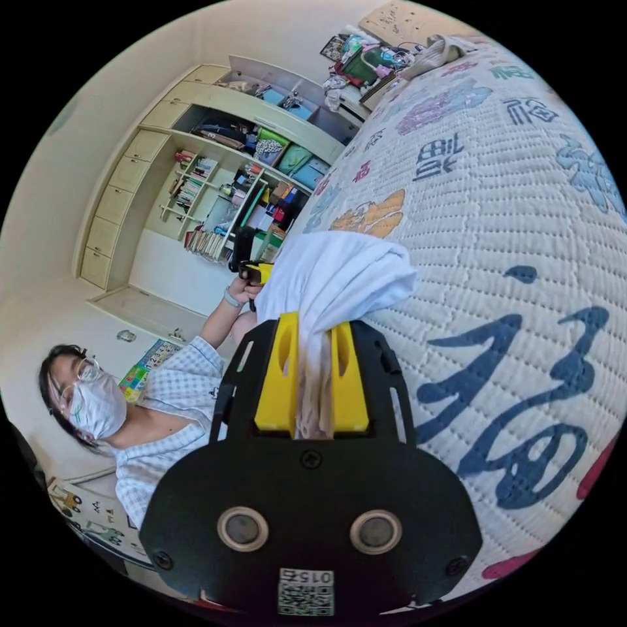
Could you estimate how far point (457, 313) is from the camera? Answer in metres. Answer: ~0.08 m
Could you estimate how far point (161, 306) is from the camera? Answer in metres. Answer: ~1.97 m
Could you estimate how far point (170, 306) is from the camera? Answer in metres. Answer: ~2.10 m
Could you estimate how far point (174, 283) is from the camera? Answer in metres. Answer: ~2.12 m
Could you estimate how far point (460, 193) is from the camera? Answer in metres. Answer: ~0.09 m
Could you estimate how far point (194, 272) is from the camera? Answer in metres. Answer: ~2.18 m
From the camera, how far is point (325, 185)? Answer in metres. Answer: ~0.47 m
